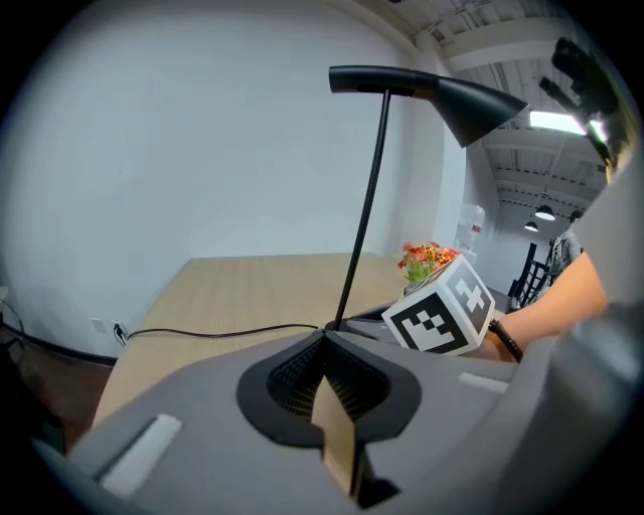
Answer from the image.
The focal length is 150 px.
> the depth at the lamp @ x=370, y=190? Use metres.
about 0.183 m
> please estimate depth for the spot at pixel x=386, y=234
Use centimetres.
about 99.6 cm
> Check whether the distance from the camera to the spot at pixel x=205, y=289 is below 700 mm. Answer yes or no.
yes
